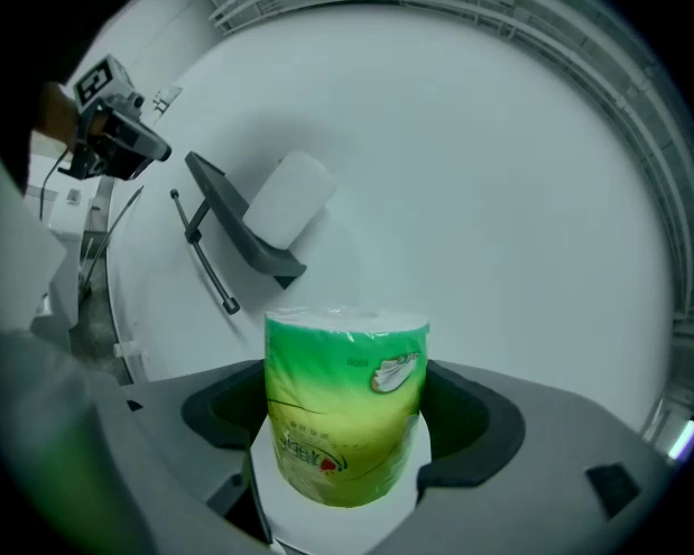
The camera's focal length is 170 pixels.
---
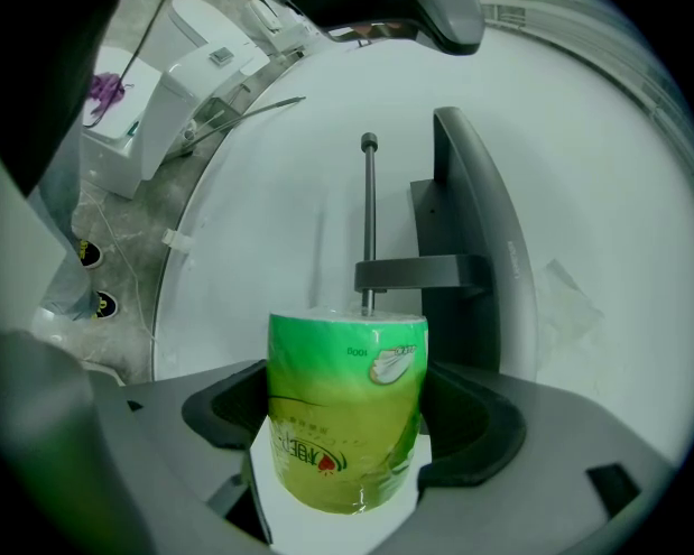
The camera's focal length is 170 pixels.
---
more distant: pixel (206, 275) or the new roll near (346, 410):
Pixel (206, 275)
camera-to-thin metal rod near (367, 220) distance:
4.5 inches
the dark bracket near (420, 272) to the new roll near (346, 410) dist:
2.8 inches
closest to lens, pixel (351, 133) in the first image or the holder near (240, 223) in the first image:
The holder near (240, 223) in the first image
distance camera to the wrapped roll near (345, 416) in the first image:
1.8 inches
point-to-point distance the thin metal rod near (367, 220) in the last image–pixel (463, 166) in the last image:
2.8 inches
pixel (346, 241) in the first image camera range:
8.8 inches
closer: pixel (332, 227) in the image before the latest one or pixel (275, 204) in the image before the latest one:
Pixel (275, 204) in the image before the latest one
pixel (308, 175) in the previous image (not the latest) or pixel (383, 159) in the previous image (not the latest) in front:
Pixel (308, 175) in the previous image (not the latest)
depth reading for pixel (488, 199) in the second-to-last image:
7.5 inches
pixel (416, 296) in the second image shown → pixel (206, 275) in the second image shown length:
17.0 inches
